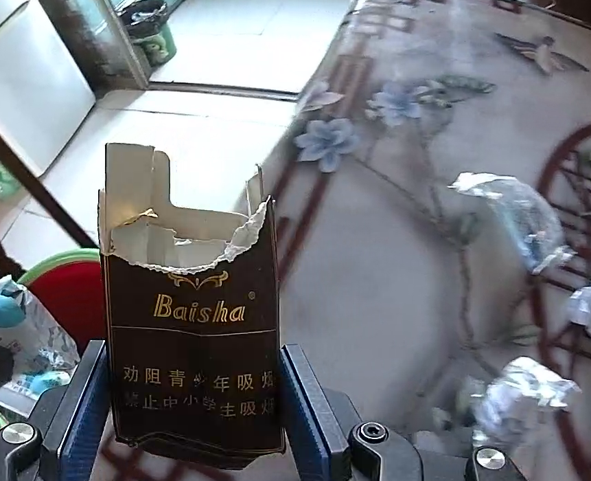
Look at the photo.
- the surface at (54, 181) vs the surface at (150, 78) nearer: the surface at (54, 181)
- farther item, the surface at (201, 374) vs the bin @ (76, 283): the bin @ (76, 283)
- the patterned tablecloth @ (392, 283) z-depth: 30.4 centimetres
